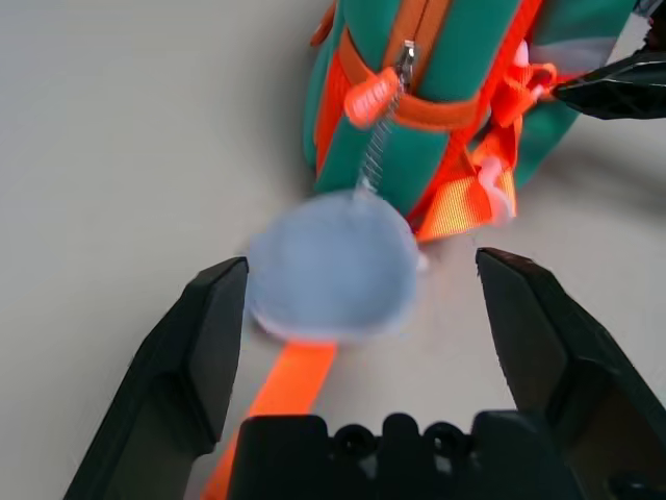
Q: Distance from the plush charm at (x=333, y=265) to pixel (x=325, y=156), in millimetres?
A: 59 mm
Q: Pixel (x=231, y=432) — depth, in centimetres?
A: 18.4 cm
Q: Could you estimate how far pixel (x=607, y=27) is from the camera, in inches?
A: 8.7 in
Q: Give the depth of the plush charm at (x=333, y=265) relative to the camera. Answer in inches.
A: 8.8 in
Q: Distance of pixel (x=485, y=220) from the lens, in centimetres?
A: 22.2 cm
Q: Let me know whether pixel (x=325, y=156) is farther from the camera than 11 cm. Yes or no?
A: yes
